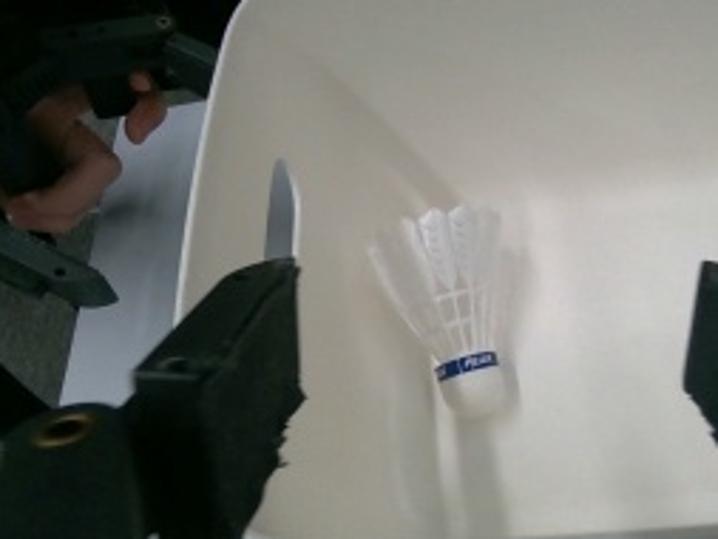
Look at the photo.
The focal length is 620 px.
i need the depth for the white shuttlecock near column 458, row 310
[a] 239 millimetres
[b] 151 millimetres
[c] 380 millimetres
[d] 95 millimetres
[a]
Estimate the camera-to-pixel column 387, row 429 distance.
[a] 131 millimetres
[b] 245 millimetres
[b]
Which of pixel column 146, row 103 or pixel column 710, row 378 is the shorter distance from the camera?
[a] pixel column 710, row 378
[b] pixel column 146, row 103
[a]
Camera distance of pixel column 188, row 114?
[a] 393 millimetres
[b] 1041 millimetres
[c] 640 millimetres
[a]
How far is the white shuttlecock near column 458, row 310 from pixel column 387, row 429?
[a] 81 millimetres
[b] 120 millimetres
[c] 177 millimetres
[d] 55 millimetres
[d]
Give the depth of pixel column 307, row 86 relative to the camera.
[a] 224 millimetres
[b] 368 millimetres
[a]
